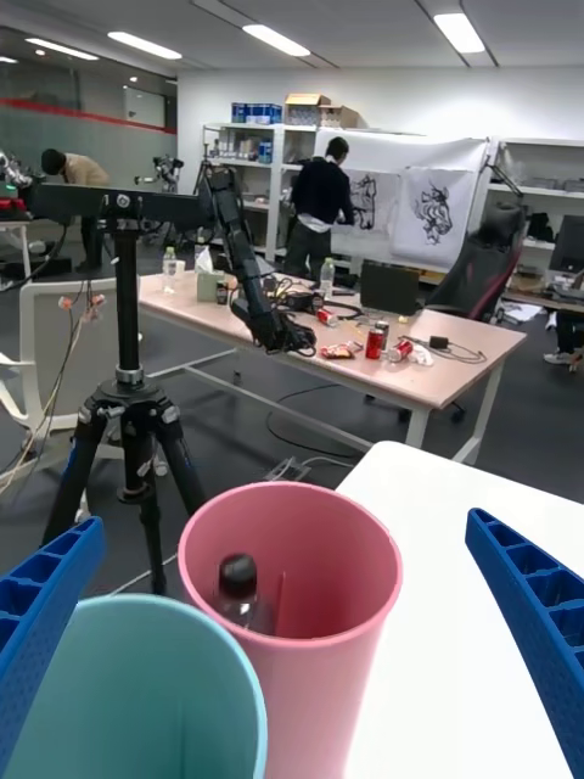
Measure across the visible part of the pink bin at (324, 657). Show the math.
Physical span ~ 20.0 cm
Edges: (254, 483), (357, 722)
Span in pixels = sqrt((357 - 254)**2 + (722 - 483)**2) = 260 px
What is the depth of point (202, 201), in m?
0.70
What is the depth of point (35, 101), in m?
6.36
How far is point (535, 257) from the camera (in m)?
5.85
